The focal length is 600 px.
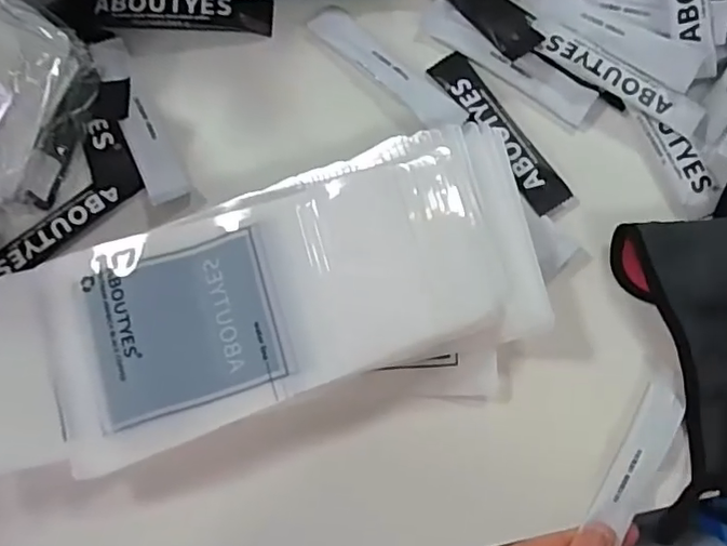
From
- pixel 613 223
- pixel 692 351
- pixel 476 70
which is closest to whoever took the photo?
pixel 692 351

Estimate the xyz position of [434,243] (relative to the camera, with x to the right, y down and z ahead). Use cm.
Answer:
(4.1, -1.5, 32.7)

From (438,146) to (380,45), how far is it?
91mm

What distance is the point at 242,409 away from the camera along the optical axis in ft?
1.10

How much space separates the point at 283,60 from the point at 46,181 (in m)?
0.16

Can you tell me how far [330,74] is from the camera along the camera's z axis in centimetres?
39.6

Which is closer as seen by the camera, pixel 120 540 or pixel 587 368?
pixel 587 368

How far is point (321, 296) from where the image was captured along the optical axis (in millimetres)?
331

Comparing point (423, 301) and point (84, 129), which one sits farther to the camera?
point (84, 129)

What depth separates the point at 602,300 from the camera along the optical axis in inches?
13.08

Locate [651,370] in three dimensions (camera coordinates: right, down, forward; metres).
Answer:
(0.164, 0.055, 0.314)

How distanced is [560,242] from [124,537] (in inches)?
11.86

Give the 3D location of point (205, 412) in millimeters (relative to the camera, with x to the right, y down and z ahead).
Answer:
(-80, 75, 338)

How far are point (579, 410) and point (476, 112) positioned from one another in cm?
18.8

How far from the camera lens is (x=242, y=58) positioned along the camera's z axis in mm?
411

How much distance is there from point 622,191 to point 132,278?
28.3 centimetres

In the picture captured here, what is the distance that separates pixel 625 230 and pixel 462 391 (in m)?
0.13

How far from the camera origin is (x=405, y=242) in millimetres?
328

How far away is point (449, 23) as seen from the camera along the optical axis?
15.40 inches

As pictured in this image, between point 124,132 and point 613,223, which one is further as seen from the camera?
point 124,132

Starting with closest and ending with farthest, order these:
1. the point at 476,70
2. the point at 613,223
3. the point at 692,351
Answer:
the point at 692,351 → the point at 613,223 → the point at 476,70

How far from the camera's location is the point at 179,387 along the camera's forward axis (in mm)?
342

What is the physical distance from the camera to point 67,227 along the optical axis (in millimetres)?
411
